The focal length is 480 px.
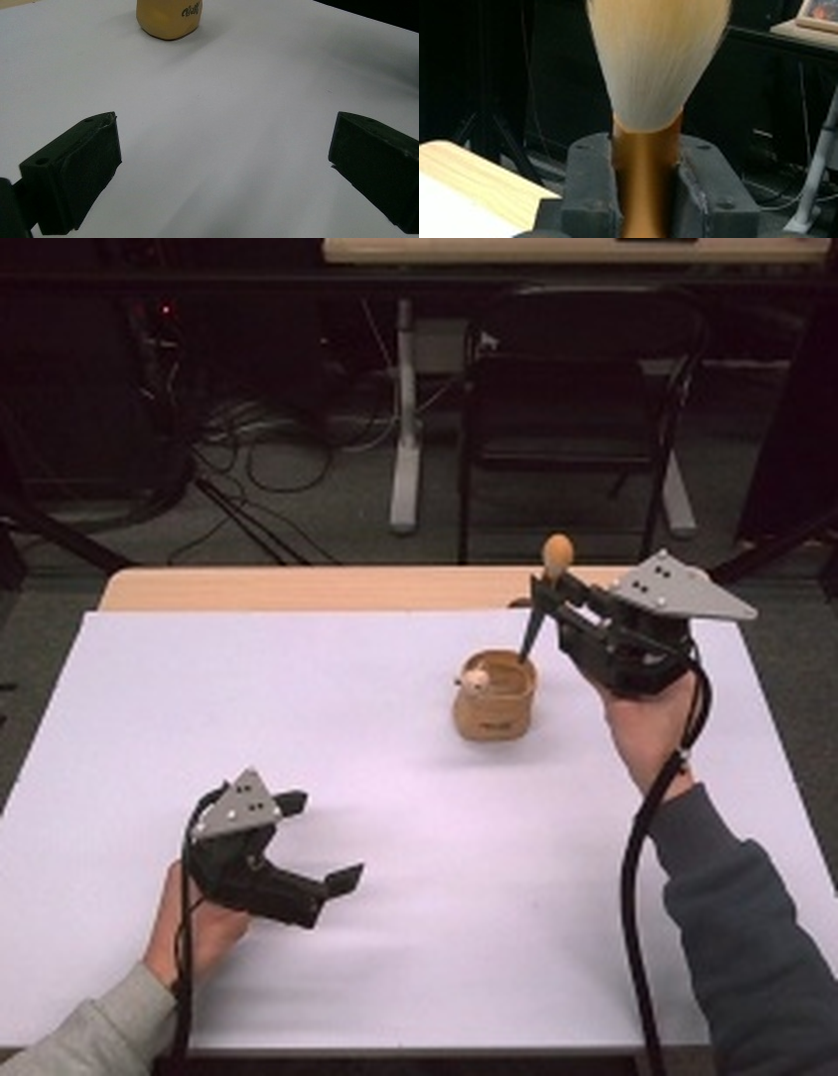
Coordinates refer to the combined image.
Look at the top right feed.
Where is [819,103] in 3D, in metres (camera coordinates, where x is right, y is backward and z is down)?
(0.689, -1.771, -0.052)

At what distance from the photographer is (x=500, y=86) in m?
1.585

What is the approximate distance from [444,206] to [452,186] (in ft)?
0.235

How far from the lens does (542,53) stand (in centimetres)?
164.9

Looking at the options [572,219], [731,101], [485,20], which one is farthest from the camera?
[731,101]

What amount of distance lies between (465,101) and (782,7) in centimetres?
107.2

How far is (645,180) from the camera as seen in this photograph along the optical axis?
95 mm

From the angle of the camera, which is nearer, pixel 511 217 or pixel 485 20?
pixel 511 217

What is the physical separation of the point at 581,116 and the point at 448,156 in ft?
3.543

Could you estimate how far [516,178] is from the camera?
60.7 cm

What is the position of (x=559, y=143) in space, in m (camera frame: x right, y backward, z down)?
(-0.260, -1.769, 0.092)

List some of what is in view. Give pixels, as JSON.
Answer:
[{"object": "makeup brush", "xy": [658, 27]}]

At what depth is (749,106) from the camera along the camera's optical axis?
1995 mm

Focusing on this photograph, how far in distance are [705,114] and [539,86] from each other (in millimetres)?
782

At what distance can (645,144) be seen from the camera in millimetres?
92

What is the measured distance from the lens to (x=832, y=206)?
1784 millimetres

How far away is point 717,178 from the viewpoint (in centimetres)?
8.7

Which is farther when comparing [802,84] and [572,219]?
[802,84]
